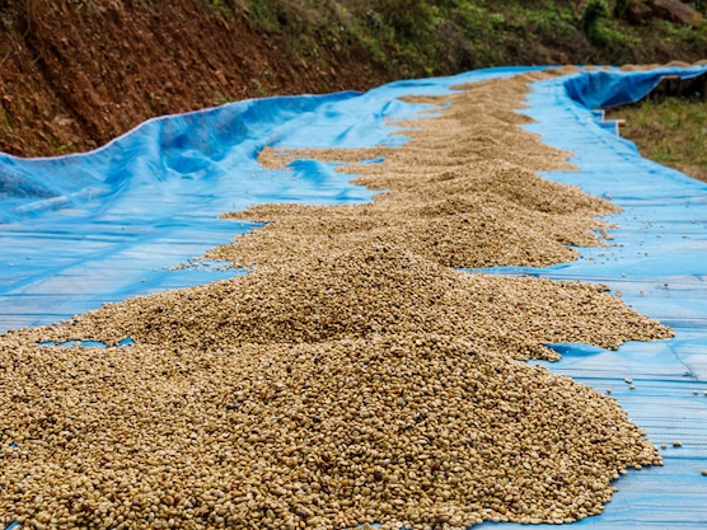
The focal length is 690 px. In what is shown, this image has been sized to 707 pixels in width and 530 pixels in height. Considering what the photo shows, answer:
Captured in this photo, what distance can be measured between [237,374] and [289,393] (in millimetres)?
351

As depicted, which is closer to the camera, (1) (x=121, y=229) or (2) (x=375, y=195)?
(1) (x=121, y=229)

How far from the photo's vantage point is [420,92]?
14167 mm

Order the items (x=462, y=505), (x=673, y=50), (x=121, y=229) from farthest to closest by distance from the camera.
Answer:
(x=673, y=50) > (x=121, y=229) > (x=462, y=505)

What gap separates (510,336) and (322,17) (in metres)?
12.8

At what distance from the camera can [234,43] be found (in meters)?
11.3

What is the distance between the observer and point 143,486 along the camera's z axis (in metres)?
2.07

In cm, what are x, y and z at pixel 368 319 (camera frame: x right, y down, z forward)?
(7, 25, 311)

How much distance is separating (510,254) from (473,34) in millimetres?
16838

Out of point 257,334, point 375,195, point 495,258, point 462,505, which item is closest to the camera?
point 462,505

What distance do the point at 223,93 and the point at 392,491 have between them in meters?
8.74

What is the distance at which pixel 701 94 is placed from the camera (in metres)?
14.9

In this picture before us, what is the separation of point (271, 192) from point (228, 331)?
323 centimetres

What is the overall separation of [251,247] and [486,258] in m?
1.55

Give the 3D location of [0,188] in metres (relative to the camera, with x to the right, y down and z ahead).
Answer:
(-2.68, -0.58, 5.27)

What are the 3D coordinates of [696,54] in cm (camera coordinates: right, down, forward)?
(1160, -715, 2306)

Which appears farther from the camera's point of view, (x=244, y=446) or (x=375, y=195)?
(x=375, y=195)

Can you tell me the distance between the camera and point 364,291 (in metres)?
3.27

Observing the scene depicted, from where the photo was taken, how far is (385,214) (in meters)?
5.23

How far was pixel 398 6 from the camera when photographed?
55.9 ft

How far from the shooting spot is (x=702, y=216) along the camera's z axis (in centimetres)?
523

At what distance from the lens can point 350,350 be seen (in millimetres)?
2712

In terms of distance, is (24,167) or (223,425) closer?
(223,425)
